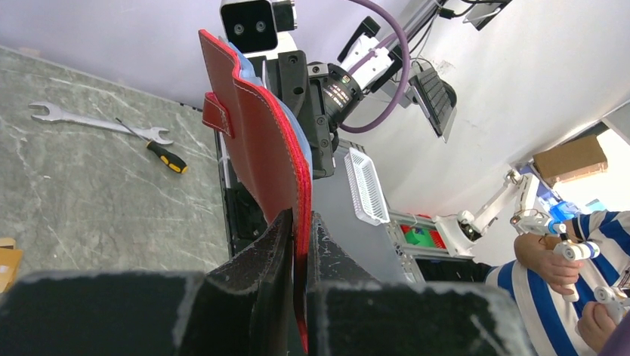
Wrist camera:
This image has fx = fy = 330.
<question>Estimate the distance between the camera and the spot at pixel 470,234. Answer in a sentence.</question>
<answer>The distance from the camera to the spot at pixel 470,234 is 42.9 inches.</answer>
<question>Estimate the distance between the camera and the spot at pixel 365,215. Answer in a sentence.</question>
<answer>The distance from the camera to the spot at pixel 365,215 is 36.1 inches.</answer>
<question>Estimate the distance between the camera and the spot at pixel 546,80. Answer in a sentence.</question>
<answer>The distance from the camera to the spot at pixel 546,80 is 58.5 inches.</answer>
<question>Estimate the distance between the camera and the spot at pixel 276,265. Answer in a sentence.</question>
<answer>The distance from the camera to the spot at pixel 276,265 is 3.3 inches.</answer>
